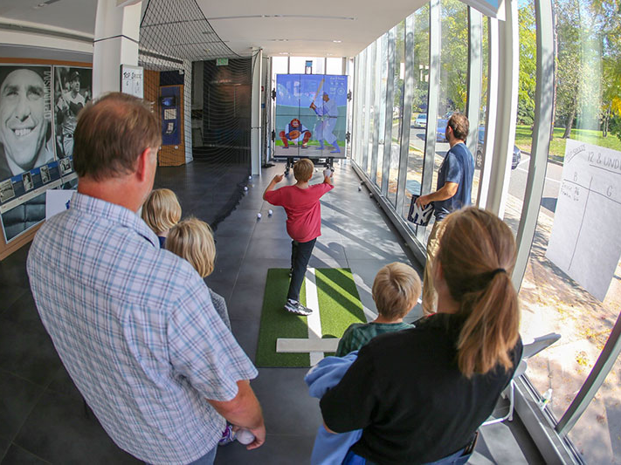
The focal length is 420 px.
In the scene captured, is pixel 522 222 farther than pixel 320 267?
No

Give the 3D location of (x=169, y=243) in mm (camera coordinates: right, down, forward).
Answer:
(-708, 57, 2103)

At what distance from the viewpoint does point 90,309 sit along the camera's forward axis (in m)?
1.00

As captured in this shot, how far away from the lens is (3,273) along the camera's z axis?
4848 millimetres

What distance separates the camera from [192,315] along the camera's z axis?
0.99m

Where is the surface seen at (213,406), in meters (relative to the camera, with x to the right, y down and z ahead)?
(-0.27, 0.48, 1.16)

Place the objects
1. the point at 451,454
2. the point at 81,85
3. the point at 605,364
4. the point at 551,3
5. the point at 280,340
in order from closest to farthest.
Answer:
the point at 451,454
the point at 605,364
the point at 551,3
the point at 280,340
the point at 81,85

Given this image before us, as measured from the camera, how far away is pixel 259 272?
483 centimetres

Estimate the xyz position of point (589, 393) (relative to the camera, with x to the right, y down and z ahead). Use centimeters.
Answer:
(139, 80, 214)

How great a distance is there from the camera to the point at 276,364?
320 centimetres

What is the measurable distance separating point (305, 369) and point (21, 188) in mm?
4730

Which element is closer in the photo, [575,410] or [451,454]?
[451,454]

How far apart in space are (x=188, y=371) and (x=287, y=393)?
6.59 feet

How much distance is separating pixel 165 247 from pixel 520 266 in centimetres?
236

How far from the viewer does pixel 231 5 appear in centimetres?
503

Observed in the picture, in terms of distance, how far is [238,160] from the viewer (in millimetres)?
13239

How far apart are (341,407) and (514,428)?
2092 mm

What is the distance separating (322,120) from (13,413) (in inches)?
290

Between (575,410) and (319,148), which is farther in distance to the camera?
(319,148)

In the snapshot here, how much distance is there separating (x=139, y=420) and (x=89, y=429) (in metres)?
1.79

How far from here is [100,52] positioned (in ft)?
8.86

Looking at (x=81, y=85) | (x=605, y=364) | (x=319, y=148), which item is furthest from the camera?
(x=319, y=148)

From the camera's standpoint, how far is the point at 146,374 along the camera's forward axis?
1.03m
